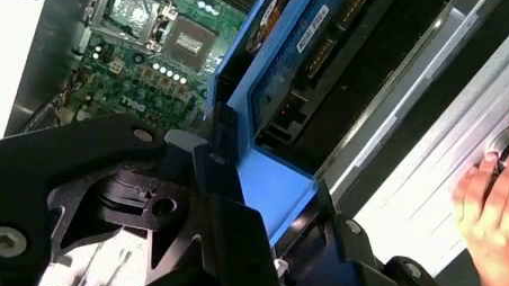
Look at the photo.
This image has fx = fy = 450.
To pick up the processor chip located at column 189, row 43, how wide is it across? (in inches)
1.7 inches
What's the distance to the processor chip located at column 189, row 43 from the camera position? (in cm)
42.5 centimeters
